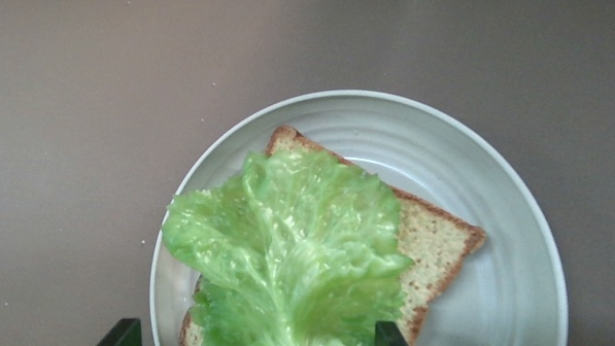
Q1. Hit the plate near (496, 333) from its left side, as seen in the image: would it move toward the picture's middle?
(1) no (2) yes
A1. 1

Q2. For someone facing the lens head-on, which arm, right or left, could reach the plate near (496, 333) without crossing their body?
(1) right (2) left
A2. 2

